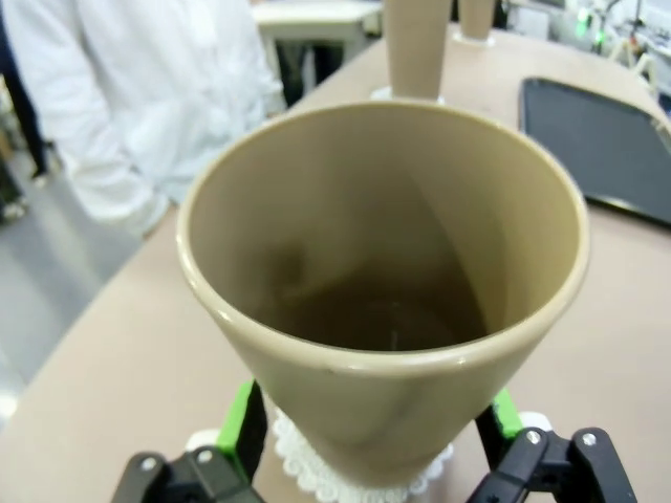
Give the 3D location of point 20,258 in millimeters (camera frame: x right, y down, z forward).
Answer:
(-1681, -1, 1521)

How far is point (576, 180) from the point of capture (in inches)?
12.92

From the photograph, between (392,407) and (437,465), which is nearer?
(392,407)

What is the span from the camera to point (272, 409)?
19.8cm

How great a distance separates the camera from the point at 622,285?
0.24 m

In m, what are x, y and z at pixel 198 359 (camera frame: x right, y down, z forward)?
(-0.086, 0.063, 0.222)

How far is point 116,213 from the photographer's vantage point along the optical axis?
52.2 centimetres

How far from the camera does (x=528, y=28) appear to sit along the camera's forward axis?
2.01 meters

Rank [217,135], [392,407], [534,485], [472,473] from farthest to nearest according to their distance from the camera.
[217,135] > [472,473] > [534,485] > [392,407]

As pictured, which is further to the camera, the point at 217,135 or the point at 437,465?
the point at 217,135

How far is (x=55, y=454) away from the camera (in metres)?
0.17

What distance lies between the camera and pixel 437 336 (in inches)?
5.41

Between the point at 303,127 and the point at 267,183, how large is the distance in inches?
0.72

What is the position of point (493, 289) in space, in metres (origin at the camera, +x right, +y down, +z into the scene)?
(0.046, 0.009, 0.107)

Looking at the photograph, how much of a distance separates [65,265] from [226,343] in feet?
5.60

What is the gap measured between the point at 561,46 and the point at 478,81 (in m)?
0.49

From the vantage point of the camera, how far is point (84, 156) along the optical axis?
1.487 feet

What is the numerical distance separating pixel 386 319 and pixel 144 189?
522mm

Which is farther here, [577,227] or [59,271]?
[59,271]

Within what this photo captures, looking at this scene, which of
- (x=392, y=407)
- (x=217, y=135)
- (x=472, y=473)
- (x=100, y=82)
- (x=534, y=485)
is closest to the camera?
(x=392, y=407)

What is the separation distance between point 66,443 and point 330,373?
23.3 centimetres

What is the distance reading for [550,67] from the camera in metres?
0.60

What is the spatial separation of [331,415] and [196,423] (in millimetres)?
159
